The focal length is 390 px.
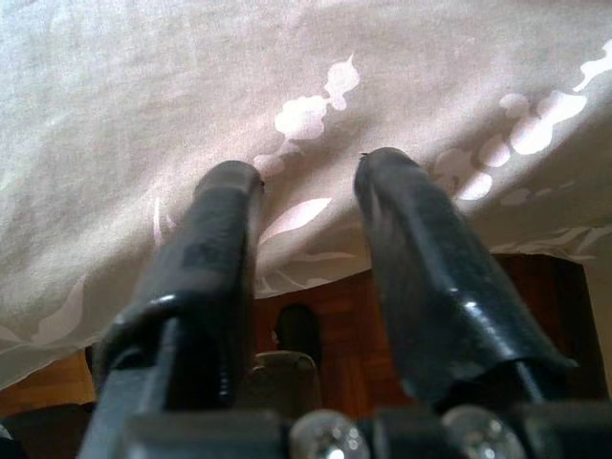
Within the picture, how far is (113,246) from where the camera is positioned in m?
0.15

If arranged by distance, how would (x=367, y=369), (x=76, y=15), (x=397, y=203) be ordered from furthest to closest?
(x=367, y=369)
(x=76, y=15)
(x=397, y=203)

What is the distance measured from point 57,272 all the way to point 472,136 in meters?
0.18

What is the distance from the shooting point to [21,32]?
0.13 meters

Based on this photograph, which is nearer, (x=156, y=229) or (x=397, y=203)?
(x=397, y=203)

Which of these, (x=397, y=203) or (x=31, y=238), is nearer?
(x=397, y=203)

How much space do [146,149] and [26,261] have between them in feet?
0.21

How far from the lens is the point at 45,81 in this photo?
13.8cm

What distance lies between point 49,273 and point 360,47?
0.15m

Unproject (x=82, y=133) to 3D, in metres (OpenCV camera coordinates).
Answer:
(-0.080, -0.034, 0.141)

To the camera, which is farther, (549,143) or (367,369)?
(367,369)

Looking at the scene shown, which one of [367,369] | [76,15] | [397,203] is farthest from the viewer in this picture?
[367,369]

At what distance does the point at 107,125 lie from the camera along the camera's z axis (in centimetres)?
14.1

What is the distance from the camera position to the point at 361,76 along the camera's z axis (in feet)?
0.49

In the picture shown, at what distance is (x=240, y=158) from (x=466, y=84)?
0.314 feet

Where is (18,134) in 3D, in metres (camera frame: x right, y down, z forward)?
(-0.102, -0.033, 0.138)

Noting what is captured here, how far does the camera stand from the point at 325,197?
15.7 centimetres

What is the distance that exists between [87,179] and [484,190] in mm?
173

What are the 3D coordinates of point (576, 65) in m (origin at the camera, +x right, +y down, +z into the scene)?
(0.113, -0.066, 0.153)

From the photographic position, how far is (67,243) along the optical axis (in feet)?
0.48

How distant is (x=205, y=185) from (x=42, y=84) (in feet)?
0.27

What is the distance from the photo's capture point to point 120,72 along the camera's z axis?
0.14 metres

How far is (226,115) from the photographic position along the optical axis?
14.4 centimetres
